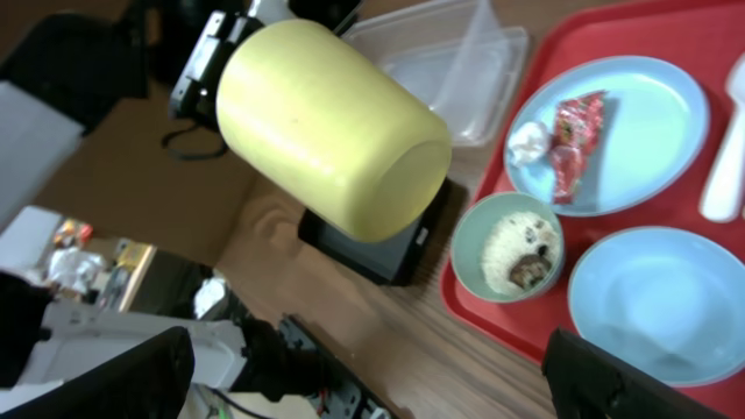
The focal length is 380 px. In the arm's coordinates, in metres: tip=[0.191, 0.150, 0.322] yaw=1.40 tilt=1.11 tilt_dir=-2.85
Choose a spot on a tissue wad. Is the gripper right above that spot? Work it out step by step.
Tissue wad: pixel (526, 142)
Spot straight below the gripper: (631, 397)
Error right in the picture ≈ -0.024 m
Error up in the picture ≈ 0.257 m
Picture right, in the arm's axes = (cos(yaw), sin(yaw)) = (cos(1.40), sin(1.40)) = (0.170, 0.985)
Picture up, in the arm's axes = (-sin(yaw), cos(yaw)) = (-0.985, 0.170)
Move = error right × picture right + error up × picture up = -0.024 × (0.170, 0.985) + 0.257 × (-0.985, 0.170) = (-0.257, 0.020) m
Target = tip + move = (0.191, 0.150) + (-0.257, 0.020) = (-0.066, 0.170) m
Distance to move = √((-0.257)² + 0.020²) = 0.258 m
Lined up (within 0.02 m)? 0.258 ≥ 0.02, so no
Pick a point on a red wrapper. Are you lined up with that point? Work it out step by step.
Red wrapper: pixel (572, 141)
Spot straight below the gripper: (631, 397)
Error right in the picture ≈ 0.016 m, after correcting for the viewing angle (in raw pixels, the point is left of the landing spot)
Error up in the picture ≈ 0.252 m
Picture right, in the arm's axes = (cos(yaw), sin(yaw)) = (cos(1.40), sin(1.40)) = (0.170, 0.985)
Picture up, in the arm's axes = (-sin(yaw), cos(yaw)) = (-0.985, 0.170)
Move = error right × picture right + error up × picture up = 0.016 × (0.170, 0.985) + 0.252 × (-0.985, 0.170) = (-0.245, 0.059) m
Target = tip + move = (0.191, 0.150) + (-0.245, 0.059) = (-0.054, 0.209) m
Distance to move = √((-0.245)² + 0.059²) = 0.252 m
Lined up (within 0.02 m)? 0.252 ≥ 0.02, so no
